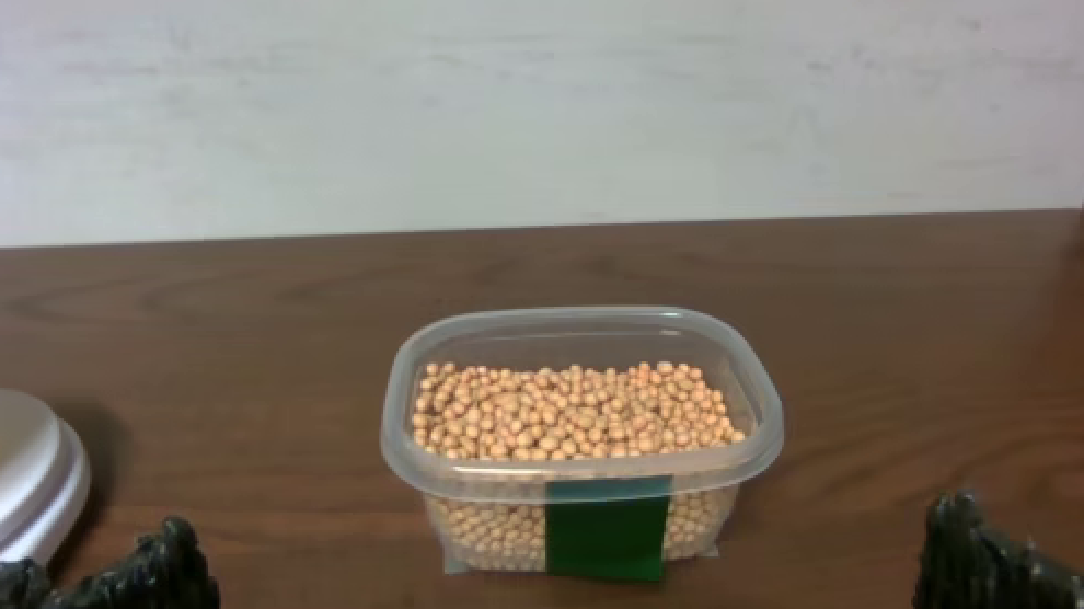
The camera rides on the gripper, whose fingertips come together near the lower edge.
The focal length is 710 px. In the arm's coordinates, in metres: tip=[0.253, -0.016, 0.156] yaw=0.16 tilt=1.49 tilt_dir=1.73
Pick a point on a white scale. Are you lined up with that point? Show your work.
White scale: at (7, 522)
Going straight down, the gripper lands: below the image
Error right in the image ≈ -0.219 m
Error up in the image ≈ 0.143 m
Image right, in the arm's axes = (cos(yaw), sin(yaw)) = (cos(0.16), sin(0.16)) = (0.987, 0.159)
Image up, in the arm's axes = (-sin(yaw), cos(yaw)) = (-0.159, 0.987)
Move = error right * image right + error up * image up = -0.219 * (0.987, 0.159) + 0.143 * (-0.159, 0.987) = (-0.239, 0.106) m
Target = tip + move = (0.253, -0.016) + (-0.239, 0.106) = (0.014, 0.090) m
Length of the move = sqrt((-0.239)^2 + 0.106^2) = 0.261 m
Lined up (within 0.02 m)? 0.261 >= 0.02, so no
